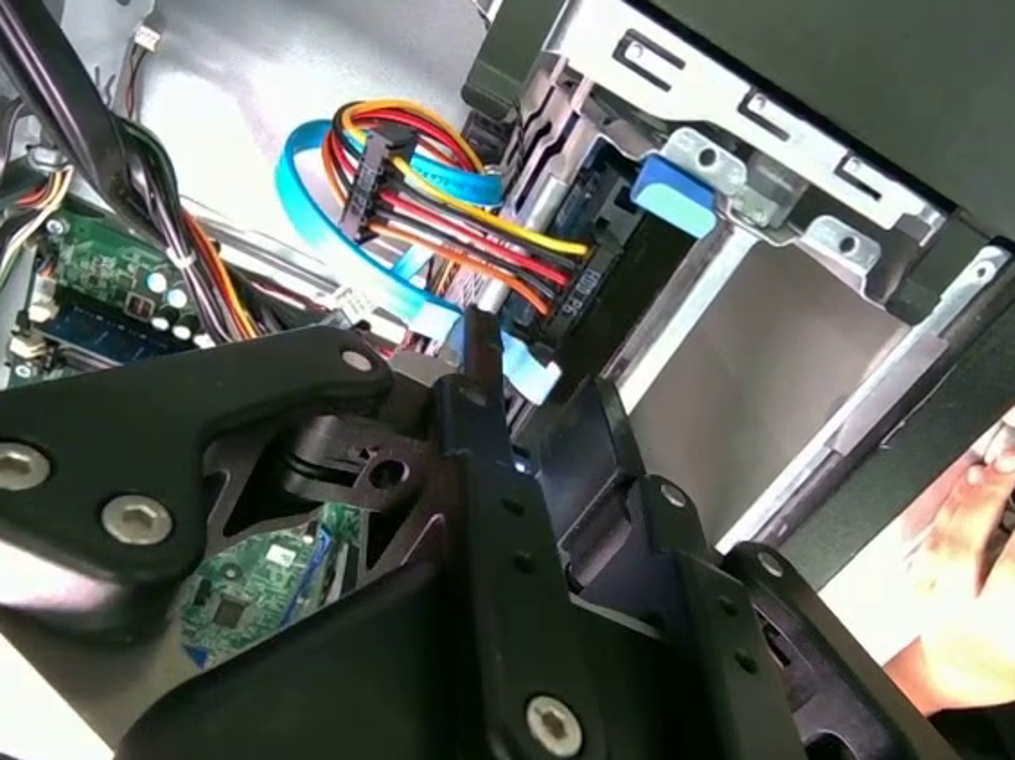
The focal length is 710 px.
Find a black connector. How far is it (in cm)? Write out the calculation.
Pixel: (392, 142)
Opposite edges: (347, 233), (399, 127)
Size in the image = sqrt((399 - 347)**2 + (233 - 127)**2) = 118 px
Real size ~ 2.4 cm
Depth = focal length * real size / size in the image = 710 * 2.4 / 118 = 14.4 cm
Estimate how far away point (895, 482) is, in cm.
15.8
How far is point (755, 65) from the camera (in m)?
0.115
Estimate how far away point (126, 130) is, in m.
0.204
